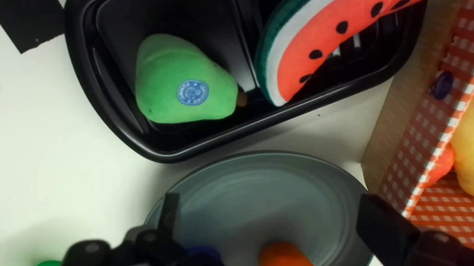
Prompt: check: width of the pear plush toy @ <185, 89> < 4.4 cm?
(A) No
(B) Yes
Response: (A)

Prompt: The grey plate @ <269, 196> is how far from the camera?
(A) 18 cm
(B) 35 cm
Response: (B)

Prompt: How far into the scene is the watermelon slice plush @ <311, 25>, counting from the camera?
(A) 21 cm
(B) 52 cm
(C) 14 cm
(D) 33 cm
Response: (A)

